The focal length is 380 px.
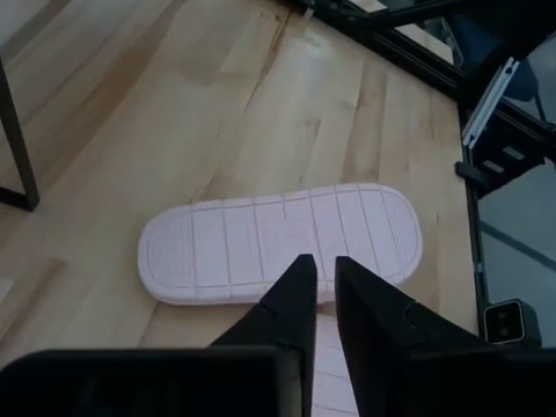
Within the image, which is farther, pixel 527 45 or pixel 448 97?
pixel 448 97

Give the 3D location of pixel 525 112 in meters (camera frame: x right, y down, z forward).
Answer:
(0.490, -0.189, 0.722)

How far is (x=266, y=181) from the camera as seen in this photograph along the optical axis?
40.0 cm

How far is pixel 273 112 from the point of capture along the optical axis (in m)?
0.458

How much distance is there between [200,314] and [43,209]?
147 millimetres

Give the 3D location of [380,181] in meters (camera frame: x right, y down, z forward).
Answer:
(0.132, -0.035, 0.478)

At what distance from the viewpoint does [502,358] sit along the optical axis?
1.35 inches

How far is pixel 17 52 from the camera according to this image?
35.6cm

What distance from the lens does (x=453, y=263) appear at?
18.03 inches

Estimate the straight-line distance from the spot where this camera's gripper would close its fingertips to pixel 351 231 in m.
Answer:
0.220

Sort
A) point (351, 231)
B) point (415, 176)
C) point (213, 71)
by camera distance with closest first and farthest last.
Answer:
point (351, 231), point (213, 71), point (415, 176)

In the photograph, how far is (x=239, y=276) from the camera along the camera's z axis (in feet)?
0.934

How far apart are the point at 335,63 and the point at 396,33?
172mm

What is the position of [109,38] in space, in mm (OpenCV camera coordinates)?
(-181, -183, 410)

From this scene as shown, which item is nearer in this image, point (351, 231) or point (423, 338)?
point (423, 338)

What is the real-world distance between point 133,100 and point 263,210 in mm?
186

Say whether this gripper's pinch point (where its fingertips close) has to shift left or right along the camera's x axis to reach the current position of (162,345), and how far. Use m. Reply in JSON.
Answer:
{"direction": "left", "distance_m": 0.100}

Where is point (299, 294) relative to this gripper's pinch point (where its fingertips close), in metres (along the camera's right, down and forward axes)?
(-0.009, -0.002, -0.030)

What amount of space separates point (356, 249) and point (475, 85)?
50.2cm

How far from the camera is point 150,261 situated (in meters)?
0.282

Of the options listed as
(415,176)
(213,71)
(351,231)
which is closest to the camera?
(351,231)

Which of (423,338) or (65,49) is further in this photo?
(65,49)

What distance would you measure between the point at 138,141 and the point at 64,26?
0.513ft

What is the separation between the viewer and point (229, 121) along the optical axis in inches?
16.59

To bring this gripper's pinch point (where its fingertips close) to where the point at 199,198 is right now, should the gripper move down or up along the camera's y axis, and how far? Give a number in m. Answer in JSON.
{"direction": "up", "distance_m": 0.029}

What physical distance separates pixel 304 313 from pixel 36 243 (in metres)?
0.279

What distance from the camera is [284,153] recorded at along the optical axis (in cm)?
43.2
